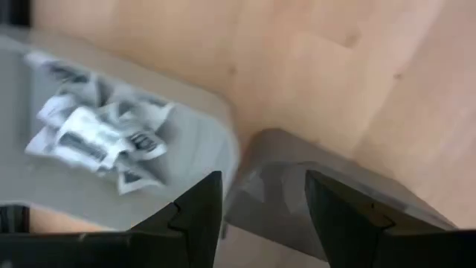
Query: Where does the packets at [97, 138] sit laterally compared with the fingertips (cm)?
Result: Left by 13.1 centimeters.
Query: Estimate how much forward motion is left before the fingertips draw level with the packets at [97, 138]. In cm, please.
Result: 9.3 centimeters.
